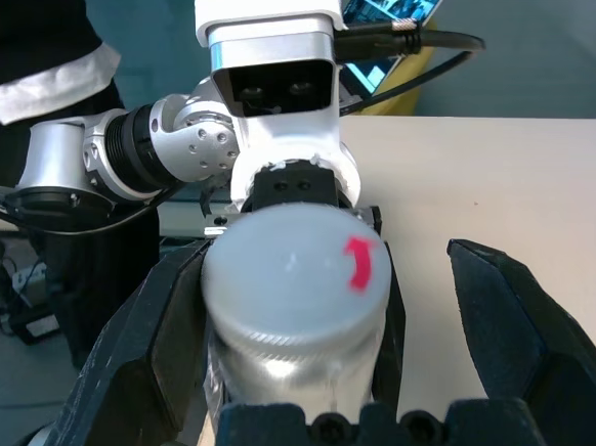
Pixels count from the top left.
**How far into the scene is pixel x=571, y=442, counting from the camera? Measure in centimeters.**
It's about 7.1 centimeters away.

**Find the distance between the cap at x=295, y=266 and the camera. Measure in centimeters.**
It's 10.1 centimeters away.

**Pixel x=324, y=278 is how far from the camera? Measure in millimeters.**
Depth: 98 millimeters.

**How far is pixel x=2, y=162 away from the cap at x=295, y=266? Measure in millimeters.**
About 259 millimeters apart.

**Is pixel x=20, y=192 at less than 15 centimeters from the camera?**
No.

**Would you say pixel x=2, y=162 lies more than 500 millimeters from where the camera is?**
No.

